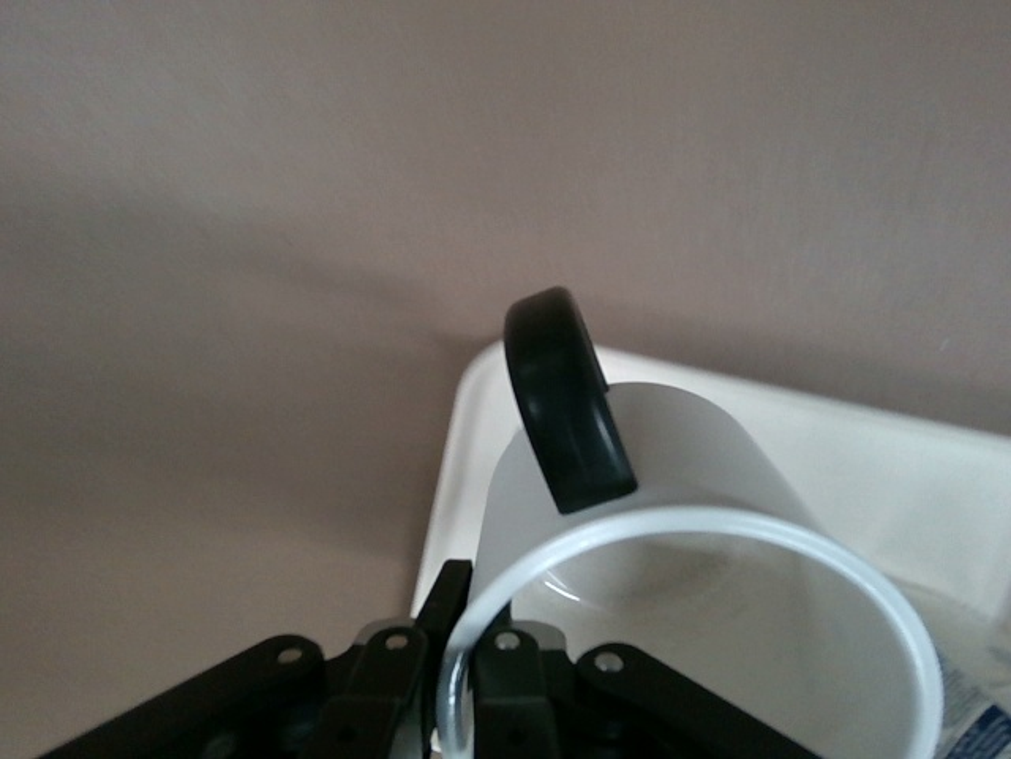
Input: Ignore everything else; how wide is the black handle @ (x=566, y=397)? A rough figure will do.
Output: The black handle @ (x=566, y=397): about 17 millimeters.
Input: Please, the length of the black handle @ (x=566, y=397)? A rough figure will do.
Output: Around 43 millimeters, longest side.
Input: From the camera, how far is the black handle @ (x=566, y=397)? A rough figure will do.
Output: Roughly 112 millimeters.
